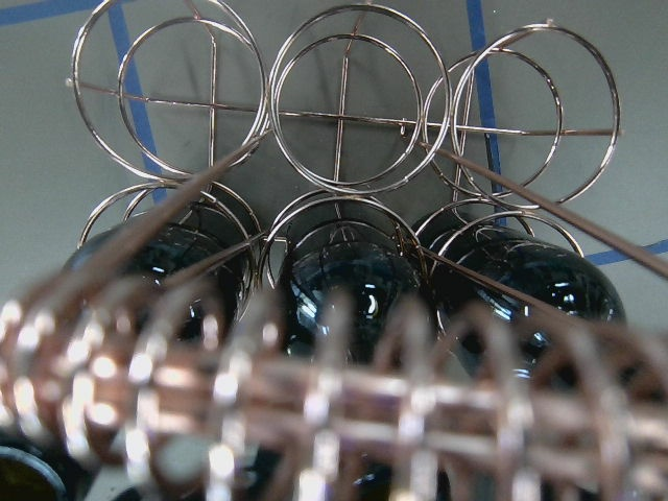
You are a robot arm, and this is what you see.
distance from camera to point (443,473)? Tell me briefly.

Approximately 13.0cm.

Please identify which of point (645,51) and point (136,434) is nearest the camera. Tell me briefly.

It looks like point (136,434) is nearer.

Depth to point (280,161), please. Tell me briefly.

34.2cm.

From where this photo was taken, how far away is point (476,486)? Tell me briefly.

14.1cm from the camera.

